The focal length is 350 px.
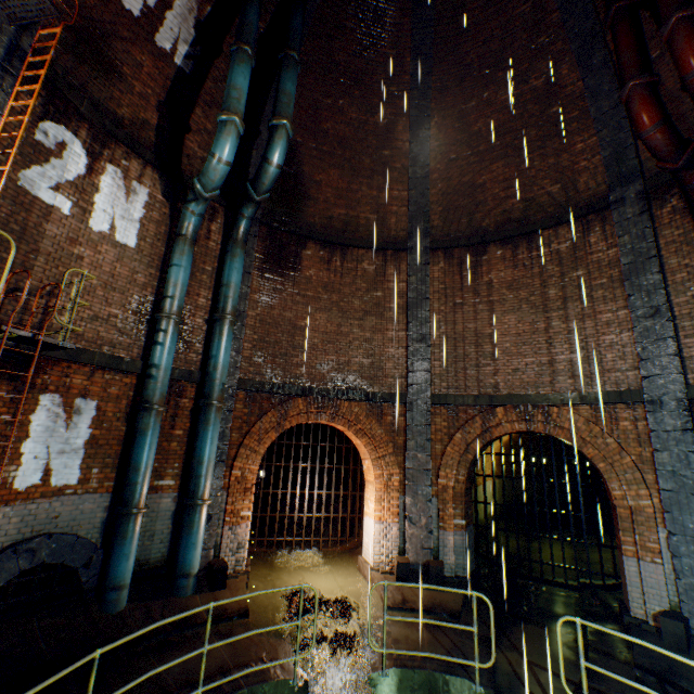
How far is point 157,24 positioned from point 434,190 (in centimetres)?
849

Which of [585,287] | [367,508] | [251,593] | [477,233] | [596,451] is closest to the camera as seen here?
[251,593]

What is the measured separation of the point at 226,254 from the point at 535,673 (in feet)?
35.7

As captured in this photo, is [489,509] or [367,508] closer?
[367,508]

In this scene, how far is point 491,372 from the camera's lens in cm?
973

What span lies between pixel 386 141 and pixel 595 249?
727 cm

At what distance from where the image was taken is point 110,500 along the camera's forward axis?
6934 mm

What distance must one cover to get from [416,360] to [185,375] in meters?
6.22

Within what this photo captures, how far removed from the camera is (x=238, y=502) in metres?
8.46

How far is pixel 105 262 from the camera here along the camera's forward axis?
7.32 meters

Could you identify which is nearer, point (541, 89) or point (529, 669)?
point (529, 669)

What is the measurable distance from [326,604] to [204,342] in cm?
693

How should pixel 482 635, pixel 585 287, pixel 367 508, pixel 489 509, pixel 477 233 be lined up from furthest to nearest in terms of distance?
pixel 489 509 > pixel 477 233 > pixel 367 508 > pixel 585 287 > pixel 482 635

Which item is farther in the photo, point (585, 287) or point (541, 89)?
point (541, 89)

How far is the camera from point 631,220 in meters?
8.32

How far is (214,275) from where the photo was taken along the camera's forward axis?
928 centimetres

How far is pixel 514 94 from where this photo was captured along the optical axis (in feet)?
34.2

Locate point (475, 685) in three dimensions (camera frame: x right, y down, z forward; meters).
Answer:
(1.98, 5.22, 5.34)

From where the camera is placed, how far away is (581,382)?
8523 mm

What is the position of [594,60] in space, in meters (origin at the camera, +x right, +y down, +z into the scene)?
(6.42, -7.43, 8.99)

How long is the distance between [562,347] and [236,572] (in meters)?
9.75

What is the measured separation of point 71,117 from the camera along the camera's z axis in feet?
22.6

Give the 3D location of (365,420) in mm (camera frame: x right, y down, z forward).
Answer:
(540, 2085, 9883)
